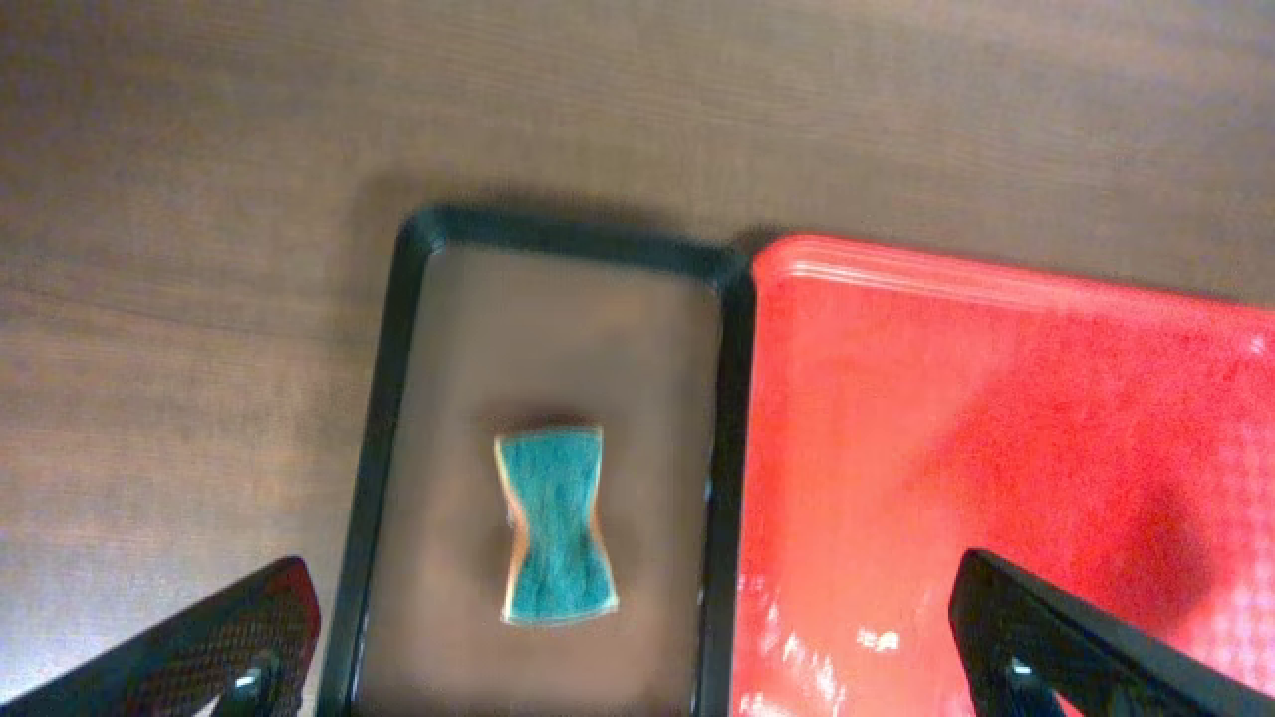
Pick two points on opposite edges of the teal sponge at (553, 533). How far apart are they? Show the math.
True size ≈ 9.5 cm
Edge pixels: (544, 429), (561, 623)
Apparent size = √((561 - 544)² + (623 - 429)²) = 195 px
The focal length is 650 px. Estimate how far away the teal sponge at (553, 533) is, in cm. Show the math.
Depth = focal length × true size / apparent size = 650 × 9.5 / 195 = 31.7 cm
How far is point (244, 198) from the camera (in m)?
0.35
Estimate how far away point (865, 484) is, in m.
0.38
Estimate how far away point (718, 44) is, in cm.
42.4
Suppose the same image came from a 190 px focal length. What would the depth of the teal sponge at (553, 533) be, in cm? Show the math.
Depth = focal length × true size / apparent size = 190 × 9.5 / 195 = 9.3 cm
